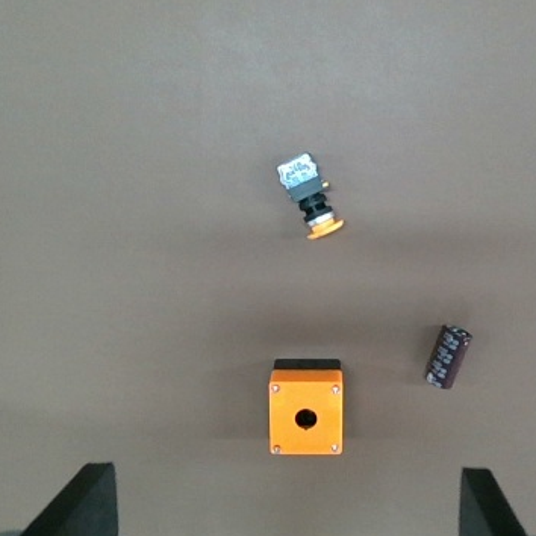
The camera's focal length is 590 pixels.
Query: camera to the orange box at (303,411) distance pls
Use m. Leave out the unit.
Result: 0.588
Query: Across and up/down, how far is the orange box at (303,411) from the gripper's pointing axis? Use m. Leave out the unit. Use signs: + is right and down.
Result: -0.014, 0.131
